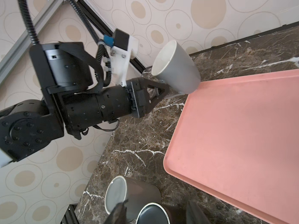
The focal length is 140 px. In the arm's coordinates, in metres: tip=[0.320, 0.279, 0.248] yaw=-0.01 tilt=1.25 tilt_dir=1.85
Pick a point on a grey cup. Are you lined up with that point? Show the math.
Grey cup: pixel (128, 195)
Going straight down, the gripper lands at: (154, 208)
Error right in the picture ≈ -0.171 m
Error up in the picture ≈ 0.060 m
Picture right, in the arm's axes = (cos(yaw), sin(yaw)) = (cos(-0.01), sin(-0.01)) = (1.000, -0.010)
Picture up, in the arm's axes = (-sin(yaw), cos(yaw)) = (0.010, 1.000)
Move = error right · picture right + error up · picture up = -0.171 · (1.000, -0.010) + 0.060 · (0.010, 1.000) = (-0.170, 0.062) m
Goal = tip + move = (0.320, 0.279) + (-0.170, 0.062) = (0.150, 0.341) m
Distance to move = √((-0.170)² + 0.062²) = 0.181 m
Lined up (within 0.02 m)? 0.181 ≥ 0.02, so no
